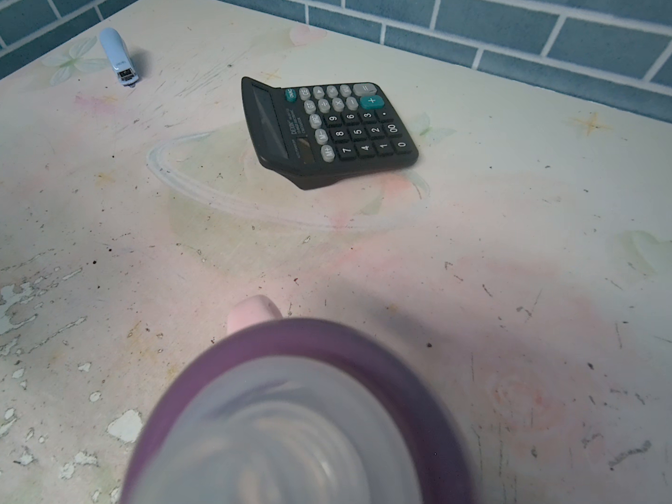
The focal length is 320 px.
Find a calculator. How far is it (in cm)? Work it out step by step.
Pixel: (328, 133)
Opposite edges: (249, 132), (410, 139)
Size in pixels = sqrt((410 - 249)**2 + (139 - 132)**2) = 161 px
Physical size ~ 14.6 cm
Depth = focal length * physical size / size in pixels = 320 * 14.6 / 161 = 29.0 cm
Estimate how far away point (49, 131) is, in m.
0.358
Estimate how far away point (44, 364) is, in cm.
22.3
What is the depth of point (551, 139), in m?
0.299
